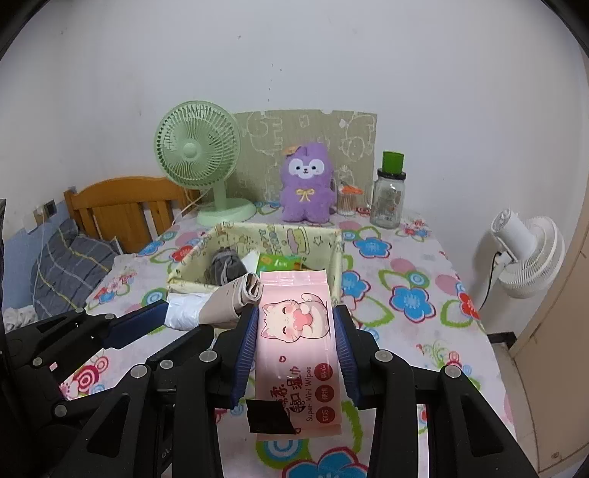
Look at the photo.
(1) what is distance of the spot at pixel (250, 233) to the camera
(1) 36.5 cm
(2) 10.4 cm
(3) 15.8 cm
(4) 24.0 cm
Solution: (1) 36.5 cm
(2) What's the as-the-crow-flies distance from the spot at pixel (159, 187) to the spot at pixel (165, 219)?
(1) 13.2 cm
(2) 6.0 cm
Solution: (1) 13.2 cm
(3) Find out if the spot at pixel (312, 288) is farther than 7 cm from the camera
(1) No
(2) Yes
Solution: (2) Yes
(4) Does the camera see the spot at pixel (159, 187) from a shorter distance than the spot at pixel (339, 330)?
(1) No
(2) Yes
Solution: (1) No
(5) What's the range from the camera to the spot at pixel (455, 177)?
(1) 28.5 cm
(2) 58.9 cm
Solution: (2) 58.9 cm
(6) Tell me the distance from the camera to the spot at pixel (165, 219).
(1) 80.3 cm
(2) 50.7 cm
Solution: (1) 80.3 cm
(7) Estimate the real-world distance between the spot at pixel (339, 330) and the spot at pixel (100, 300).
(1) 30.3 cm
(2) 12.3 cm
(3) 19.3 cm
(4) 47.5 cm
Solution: (4) 47.5 cm
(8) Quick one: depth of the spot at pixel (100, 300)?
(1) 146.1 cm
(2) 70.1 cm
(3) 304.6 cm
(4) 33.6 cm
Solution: (4) 33.6 cm
